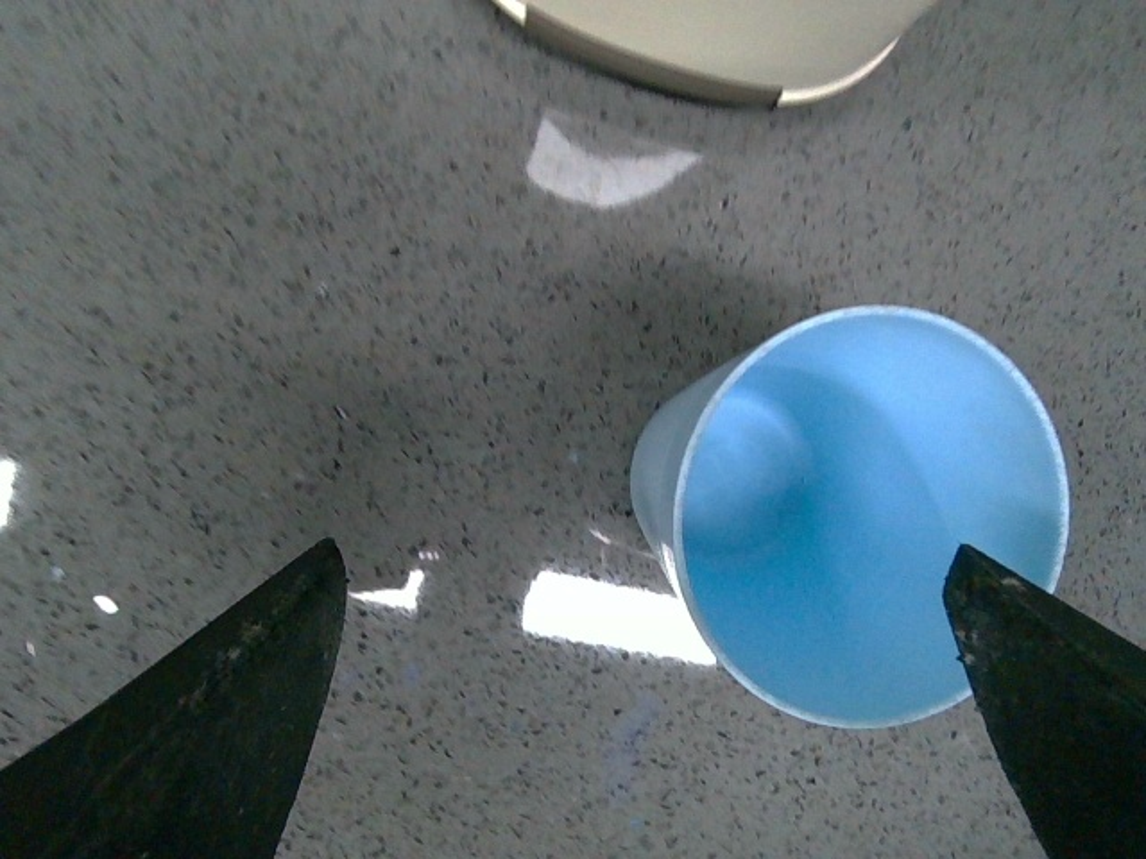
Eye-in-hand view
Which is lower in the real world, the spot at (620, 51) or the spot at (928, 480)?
The spot at (620, 51).
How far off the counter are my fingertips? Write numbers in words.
Four inches.
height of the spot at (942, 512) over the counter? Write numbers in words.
Two inches.
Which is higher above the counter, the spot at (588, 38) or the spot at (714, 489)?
The spot at (588, 38).
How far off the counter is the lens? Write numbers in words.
Eight inches.
